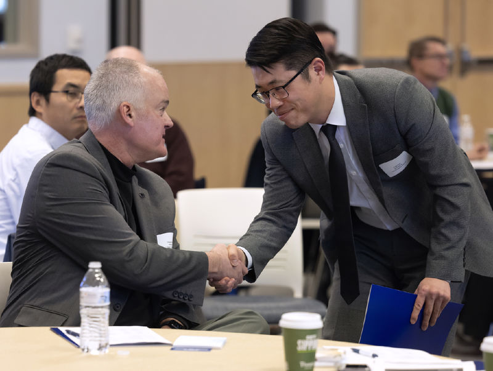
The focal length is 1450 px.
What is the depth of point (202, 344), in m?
3.145
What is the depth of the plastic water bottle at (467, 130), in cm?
1046.1
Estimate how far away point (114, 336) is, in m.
3.268
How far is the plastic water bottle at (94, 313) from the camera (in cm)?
302.3
